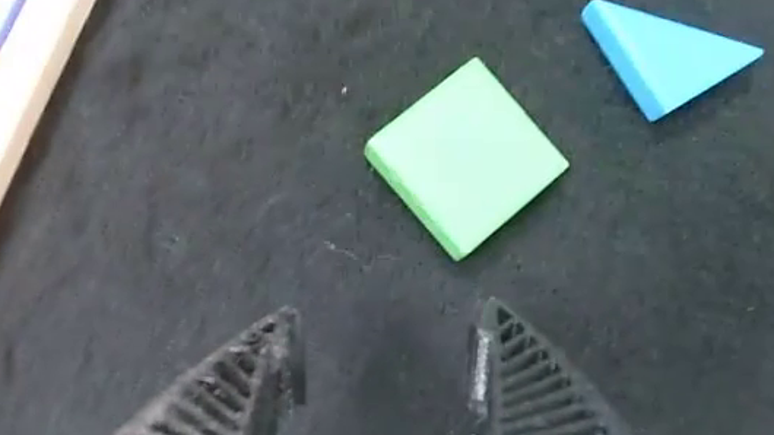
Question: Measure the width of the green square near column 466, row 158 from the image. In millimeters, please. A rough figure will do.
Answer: 37

